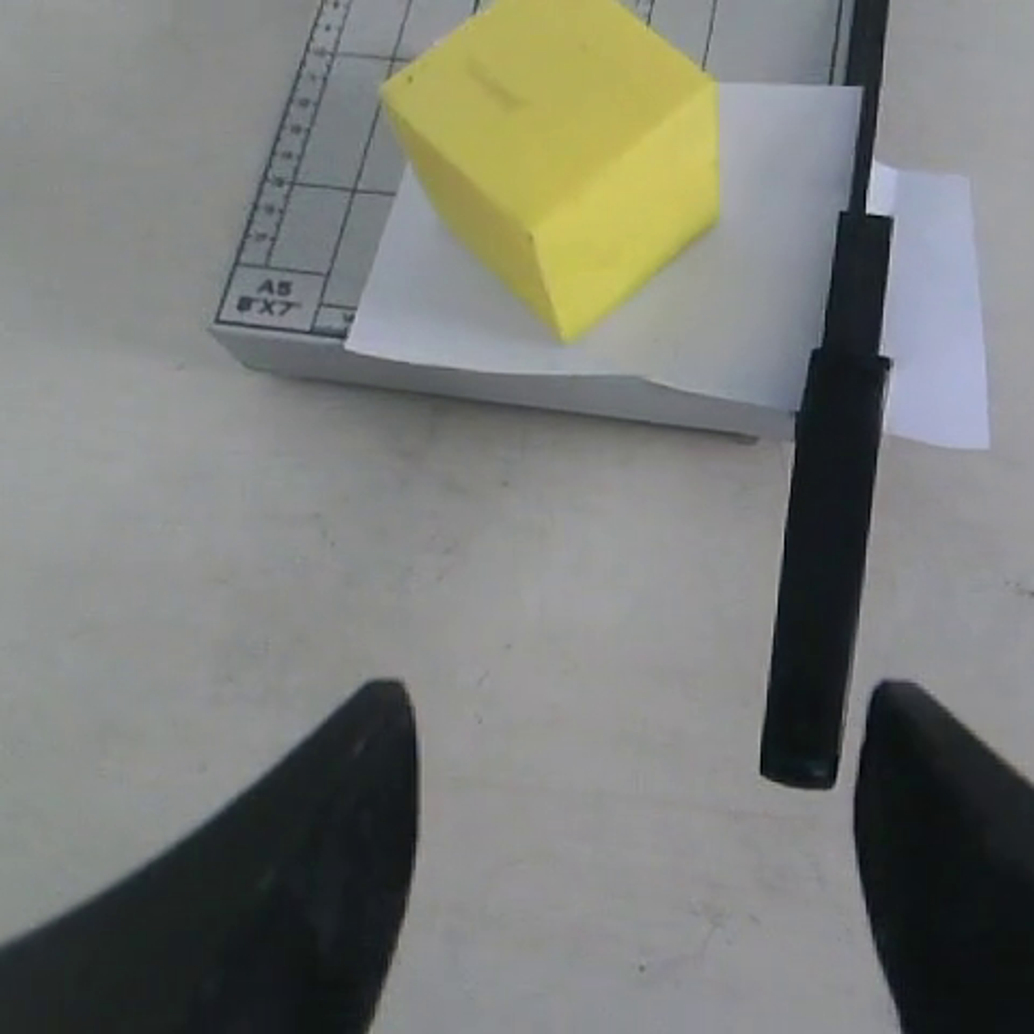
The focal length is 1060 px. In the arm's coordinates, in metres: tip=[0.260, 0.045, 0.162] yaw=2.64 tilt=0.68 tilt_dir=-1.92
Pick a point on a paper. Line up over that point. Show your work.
Paper: pixel (724, 328)
Going straight down, the gripper lands at: (713, 802)
Gap right in the image ≈ 0.008 m
Gap up in the image ≈ 0.127 m
Image right, in the arm's axes = (cos(yaw), sin(yaw)) = (cos(2.64), sin(2.64)) = (-0.877, 0.481)
Image up, in the arm's axes = (-sin(yaw), cos(yaw)) = (-0.481, -0.877)
Move = gap right * image right + gap up * image up = 0.008 * (-0.877, 0.481) + 0.127 * (-0.481, -0.877) = (-0.068, -0.108) m
Target = tip + move = (0.260, 0.045) + (-0.068, -0.108) = (0.192, -0.063) m
Length of the move = sqrt((-0.068)^2 + (-0.108)^2) = 0.128 m
Lined up to begin with (within 0.02 m)? 0.128 >= 0.02, so no
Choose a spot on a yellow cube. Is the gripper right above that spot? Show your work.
Yellow cube: pixel (556, 130)
Going straight down, the gripper lands at: (713, 802)
Gap right in the image ≈ -0.030 m
Gap up in the image ≈ 0.153 m
Image right, in the arm's axes = (cos(yaw), sin(yaw)) = (cos(2.64), sin(2.64)) = (-0.877, 0.481)
Image up, in the arm's axes = (-sin(yaw), cos(yaw)) = (-0.481, -0.877)
Move = gap right * image right + gap up * image up = -0.030 * (-0.877, 0.481) + 0.153 * (-0.481, -0.877) = (-0.047, -0.149) m
Target = tip + move = (0.260, 0.045) + (-0.047, -0.149) = (0.213, -0.104) m
Length of the move = sqrt((-0.047)^2 + (-0.149)^2) = 0.156 m
Lined up (within 0.02 m)? 0.156 >= 0.02, so no
